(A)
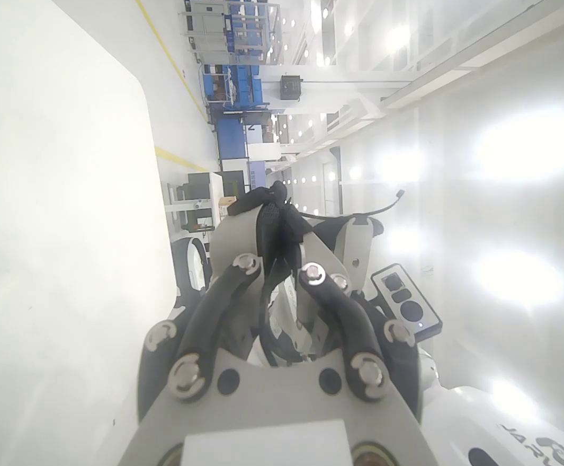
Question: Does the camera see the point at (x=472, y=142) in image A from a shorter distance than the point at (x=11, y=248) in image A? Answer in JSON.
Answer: {"estimate": false}

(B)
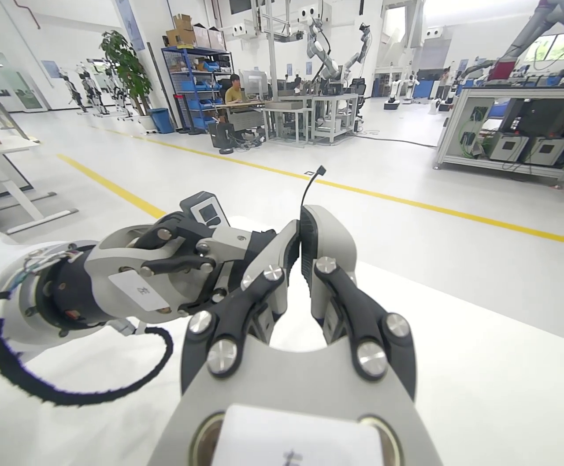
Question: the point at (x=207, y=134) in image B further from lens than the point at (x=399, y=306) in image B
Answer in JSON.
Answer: {"estimate": true}

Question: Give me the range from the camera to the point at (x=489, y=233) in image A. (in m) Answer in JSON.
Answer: {"estimate_m": 3.614}

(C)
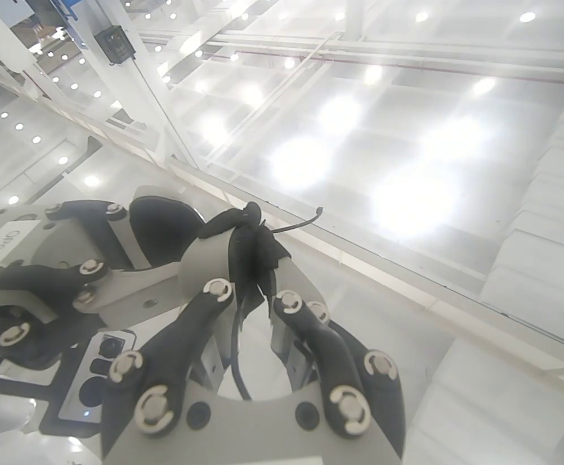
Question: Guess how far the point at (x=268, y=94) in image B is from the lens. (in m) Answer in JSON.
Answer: {"estimate_m": 3.966}

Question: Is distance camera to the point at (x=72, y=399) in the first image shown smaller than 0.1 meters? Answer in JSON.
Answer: {"estimate": false}

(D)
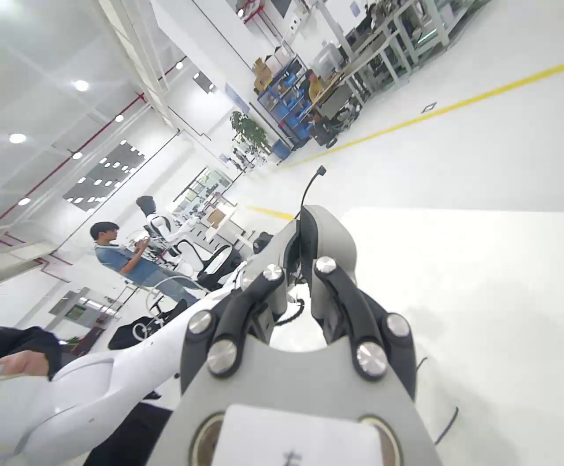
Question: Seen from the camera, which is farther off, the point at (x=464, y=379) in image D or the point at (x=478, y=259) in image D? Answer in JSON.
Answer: {"estimate": "point at (x=478, y=259) in image D"}

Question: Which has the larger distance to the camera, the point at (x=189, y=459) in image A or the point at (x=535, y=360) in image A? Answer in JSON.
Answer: {"estimate": "point at (x=535, y=360) in image A"}

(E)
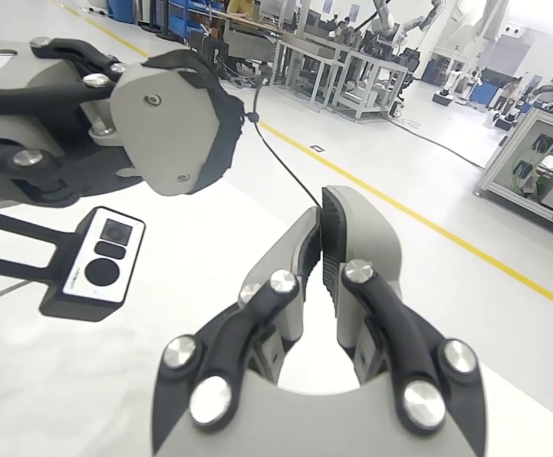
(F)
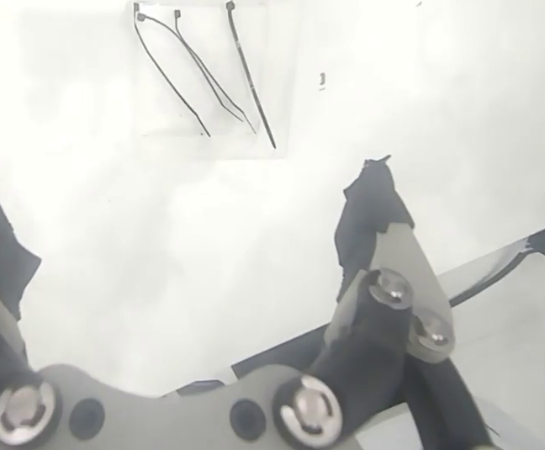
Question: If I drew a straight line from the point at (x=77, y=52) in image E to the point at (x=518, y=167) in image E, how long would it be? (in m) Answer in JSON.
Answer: {"estimate_m": 3.249}

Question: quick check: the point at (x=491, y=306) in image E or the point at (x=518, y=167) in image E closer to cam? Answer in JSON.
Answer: {"estimate": "point at (x=491, y=306) in image E"}

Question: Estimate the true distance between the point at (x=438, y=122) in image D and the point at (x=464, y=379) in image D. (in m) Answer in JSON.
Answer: {"estimate_m": 2.166}

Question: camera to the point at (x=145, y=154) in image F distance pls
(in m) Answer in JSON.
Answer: {"estimate_m": 0.240}

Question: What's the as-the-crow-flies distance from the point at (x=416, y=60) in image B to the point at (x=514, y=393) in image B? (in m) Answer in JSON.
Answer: {"estimate_m": 7.219}

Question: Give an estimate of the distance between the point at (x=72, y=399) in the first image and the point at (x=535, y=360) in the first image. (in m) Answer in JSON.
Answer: {"estimate_m": 5.017}

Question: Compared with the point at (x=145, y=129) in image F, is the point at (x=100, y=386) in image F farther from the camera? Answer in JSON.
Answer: {"estimate": false}

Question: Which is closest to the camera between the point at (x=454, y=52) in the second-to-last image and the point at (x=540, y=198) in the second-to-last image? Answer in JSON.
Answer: {"estimate": "point at (x=540, y=198) in the second-to-last image"}

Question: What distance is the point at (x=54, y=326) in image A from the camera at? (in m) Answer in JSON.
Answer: {"estimate_m": 0.287}

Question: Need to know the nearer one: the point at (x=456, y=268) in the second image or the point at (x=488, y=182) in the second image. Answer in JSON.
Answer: {"estimate": "point at (x=456, y=268) in the second image"}

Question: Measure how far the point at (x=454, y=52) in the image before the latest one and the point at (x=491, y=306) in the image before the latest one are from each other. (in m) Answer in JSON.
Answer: {"estimate_m": 6.010}

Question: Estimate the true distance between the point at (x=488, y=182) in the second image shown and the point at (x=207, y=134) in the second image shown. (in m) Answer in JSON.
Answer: {"estimate_m": 5.076}

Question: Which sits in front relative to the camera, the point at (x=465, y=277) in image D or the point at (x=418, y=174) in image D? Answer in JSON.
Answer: {"estimate": "point at (x=465, y=277) in image D"}

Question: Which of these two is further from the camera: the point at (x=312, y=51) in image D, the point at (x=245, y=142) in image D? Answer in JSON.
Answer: {"estimate": "point at (x=245, y=142) in image D"}

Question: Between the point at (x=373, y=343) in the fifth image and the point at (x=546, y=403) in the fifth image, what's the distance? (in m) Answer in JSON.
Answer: {"estimate_m": 1.586}

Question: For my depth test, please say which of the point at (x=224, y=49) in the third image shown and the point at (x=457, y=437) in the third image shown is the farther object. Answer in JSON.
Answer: {"estimate": "point at (x=224, y=49) in the third image shown"}

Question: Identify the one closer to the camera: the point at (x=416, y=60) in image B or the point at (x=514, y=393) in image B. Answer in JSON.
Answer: {"estimate": "point at (x=514, y=393) in image B"}

